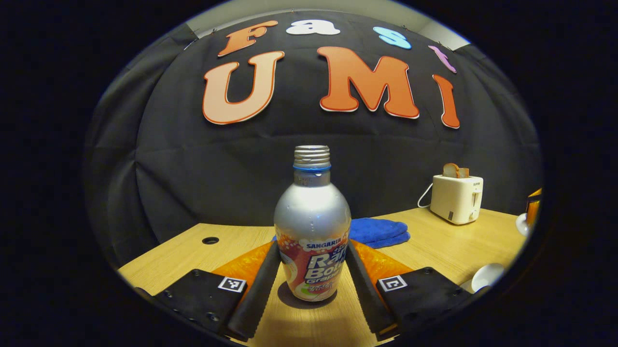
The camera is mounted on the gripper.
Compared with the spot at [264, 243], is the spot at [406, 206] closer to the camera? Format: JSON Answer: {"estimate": false}
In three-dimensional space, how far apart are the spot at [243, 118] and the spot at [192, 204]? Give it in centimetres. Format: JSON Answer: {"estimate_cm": 35.7}
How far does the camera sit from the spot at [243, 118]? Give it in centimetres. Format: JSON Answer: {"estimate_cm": 37.9}
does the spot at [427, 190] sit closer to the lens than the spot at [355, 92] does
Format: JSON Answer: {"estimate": false}
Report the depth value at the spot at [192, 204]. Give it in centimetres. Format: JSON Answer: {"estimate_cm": 40.3}
